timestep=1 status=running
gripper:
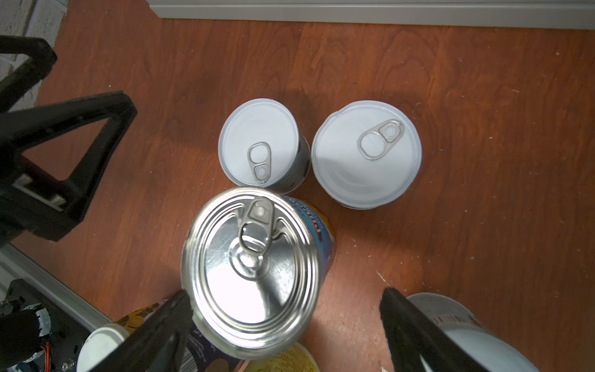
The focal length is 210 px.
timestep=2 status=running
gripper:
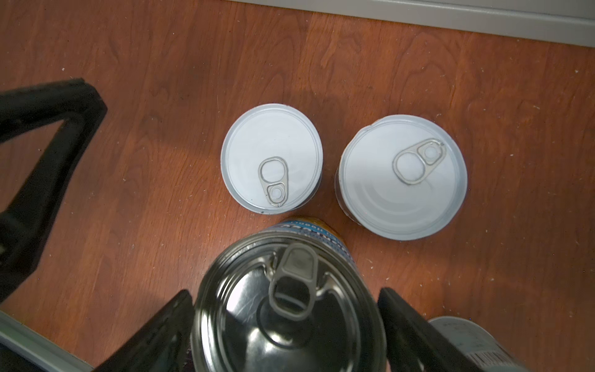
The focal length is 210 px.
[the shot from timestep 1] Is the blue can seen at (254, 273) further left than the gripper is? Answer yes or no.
Yes.
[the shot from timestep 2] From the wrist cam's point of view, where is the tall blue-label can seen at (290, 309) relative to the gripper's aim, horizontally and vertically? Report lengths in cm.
0.3 centimeters right and 0.1 centimeters down to line up with the tall blue-label can seen at (290, 309).
